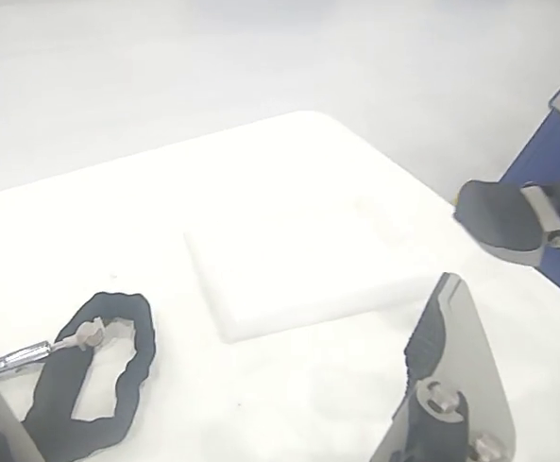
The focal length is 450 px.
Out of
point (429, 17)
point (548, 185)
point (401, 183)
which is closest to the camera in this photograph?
point (548, 185)

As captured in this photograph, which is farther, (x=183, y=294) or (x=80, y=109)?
(x=80, y=109)

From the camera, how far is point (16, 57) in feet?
6.48

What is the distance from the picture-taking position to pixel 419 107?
8.006 feet

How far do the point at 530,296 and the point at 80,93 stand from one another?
186.9 centimetres

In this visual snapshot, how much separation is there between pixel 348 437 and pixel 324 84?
7.249ft

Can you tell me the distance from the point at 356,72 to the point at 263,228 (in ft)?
7.32

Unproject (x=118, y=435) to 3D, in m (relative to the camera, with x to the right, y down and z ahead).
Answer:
(-0.127, 0.163, 0.337)

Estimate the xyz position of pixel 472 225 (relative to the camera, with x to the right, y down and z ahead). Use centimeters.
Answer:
(11.1, -0.3, 28.2)

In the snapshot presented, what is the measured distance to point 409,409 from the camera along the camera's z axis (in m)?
0.09

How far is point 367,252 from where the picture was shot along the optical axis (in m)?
0.57

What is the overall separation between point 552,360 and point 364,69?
7.670 ft

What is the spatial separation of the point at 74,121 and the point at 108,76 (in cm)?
39.8

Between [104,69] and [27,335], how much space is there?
6.457 ft

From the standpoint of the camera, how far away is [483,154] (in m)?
2.23

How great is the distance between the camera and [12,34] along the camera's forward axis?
2.13 meters

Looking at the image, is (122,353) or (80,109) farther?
(80,109)

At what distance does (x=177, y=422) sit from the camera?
1.213 feet

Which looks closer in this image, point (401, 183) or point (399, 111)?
point (401, 183)

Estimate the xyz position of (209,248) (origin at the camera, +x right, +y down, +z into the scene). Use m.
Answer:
(-0.081, 0.019, 0.519)

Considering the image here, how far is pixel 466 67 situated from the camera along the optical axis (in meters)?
2.92

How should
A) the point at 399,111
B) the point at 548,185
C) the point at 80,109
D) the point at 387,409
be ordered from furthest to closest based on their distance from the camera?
the point at 399,111, the point at 80,109, the point at 387,409, the point at 548,185

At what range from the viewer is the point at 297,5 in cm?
312.8
